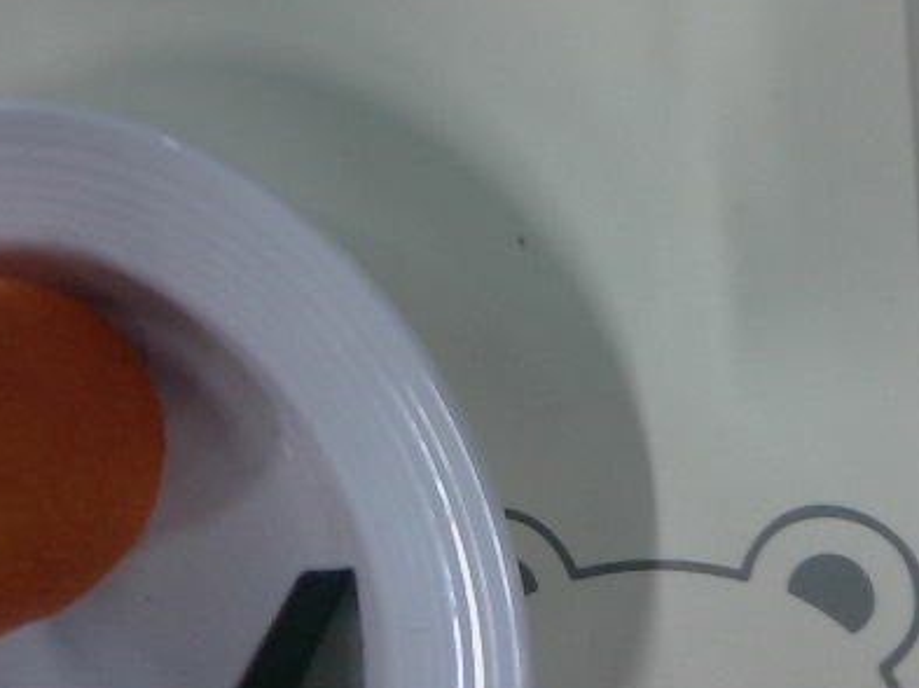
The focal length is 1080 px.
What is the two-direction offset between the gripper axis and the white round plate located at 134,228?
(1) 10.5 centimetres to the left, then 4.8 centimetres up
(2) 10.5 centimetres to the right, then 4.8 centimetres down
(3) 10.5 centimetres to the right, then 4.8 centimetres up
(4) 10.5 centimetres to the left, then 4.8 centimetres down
(1) 10.5 centimetres to the left, then 4.8 centimetres up
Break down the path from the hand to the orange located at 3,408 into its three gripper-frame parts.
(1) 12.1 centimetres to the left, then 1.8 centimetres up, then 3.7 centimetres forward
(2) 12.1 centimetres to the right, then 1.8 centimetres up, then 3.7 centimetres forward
(1) 12.1 centimetres to the left, then 1.8 centimetres up, then 3.7 centimetres forward
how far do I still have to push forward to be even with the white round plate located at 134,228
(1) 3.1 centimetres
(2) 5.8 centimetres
(2) 5.8 centimetres
